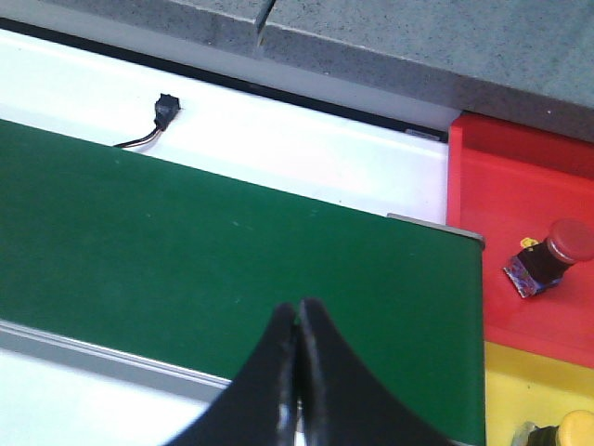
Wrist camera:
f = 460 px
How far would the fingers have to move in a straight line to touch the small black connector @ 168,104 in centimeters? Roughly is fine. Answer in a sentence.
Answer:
The distance separating the small black connector @ 168,104 from the fingertips is 41 cm.
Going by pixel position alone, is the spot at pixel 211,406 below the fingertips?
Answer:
Yes.
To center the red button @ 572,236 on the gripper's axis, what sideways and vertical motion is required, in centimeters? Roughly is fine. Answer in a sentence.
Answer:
It's 21 cm to the right and 7 cm down in the gripper's frame.
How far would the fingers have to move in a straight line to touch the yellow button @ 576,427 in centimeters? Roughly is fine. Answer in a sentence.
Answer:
The distance separating the yellow button @ 576,427 from the fingertips is 25 cm.
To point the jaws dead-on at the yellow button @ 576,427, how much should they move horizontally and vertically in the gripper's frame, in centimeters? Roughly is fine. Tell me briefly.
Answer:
Shift 17 cm to the right and 15 cm down.
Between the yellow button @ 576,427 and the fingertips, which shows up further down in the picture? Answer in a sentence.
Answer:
In the picture, the yellow button @ 576,427 appears further down.
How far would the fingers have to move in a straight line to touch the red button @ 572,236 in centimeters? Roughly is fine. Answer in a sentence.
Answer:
The distance separating the red button @ 572,236 from the fingertips is 32 cm.
